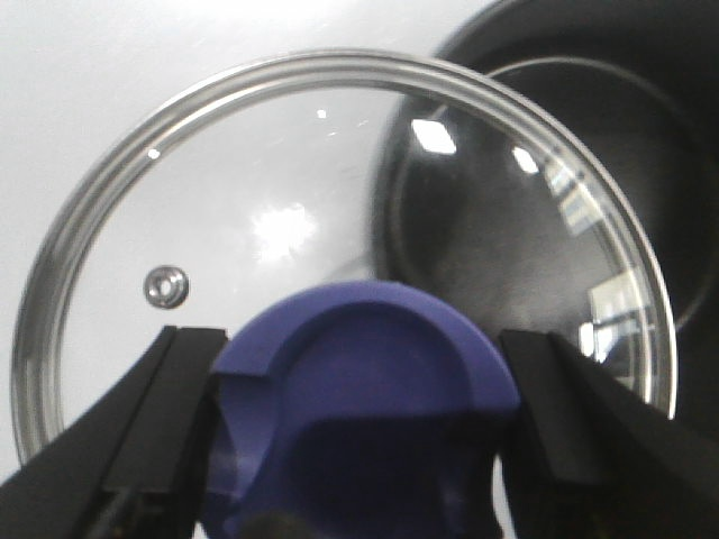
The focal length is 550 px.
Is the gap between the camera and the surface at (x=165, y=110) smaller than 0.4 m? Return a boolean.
true
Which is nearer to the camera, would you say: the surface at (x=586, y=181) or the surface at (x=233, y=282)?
surface at (x=586, y=181)
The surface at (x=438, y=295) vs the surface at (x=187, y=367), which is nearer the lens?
surface at (x=187, y=367)
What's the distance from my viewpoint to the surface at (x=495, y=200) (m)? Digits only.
0.260
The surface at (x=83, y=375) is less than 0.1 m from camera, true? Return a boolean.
false
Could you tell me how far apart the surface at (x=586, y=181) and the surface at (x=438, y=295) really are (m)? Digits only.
0.109
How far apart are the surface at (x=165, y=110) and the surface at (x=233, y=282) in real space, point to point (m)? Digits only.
0.123
